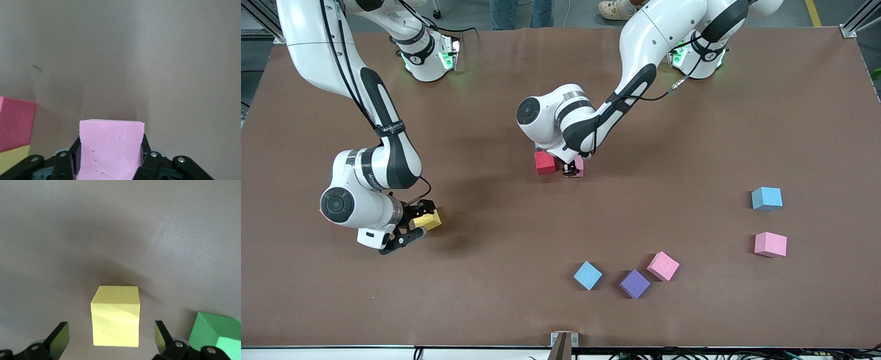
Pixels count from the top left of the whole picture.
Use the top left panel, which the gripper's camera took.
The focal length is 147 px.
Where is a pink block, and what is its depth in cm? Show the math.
Pixel: (111, 144)
Edges: (81, 149), (139, 152)
Span in pixels = sqrt((139 - 81)^2 + (152 - 149)^2) = 58 px
Actual span: about 5.4 cm
Depth = focal length * actual span / span in pixels = 147 * 5.4 / 58 = 13.7 cm
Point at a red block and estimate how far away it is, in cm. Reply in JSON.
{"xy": [15, 123], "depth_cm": 17.6}
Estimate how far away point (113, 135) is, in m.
0.135
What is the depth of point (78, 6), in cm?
24.3
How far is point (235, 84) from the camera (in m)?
0.214
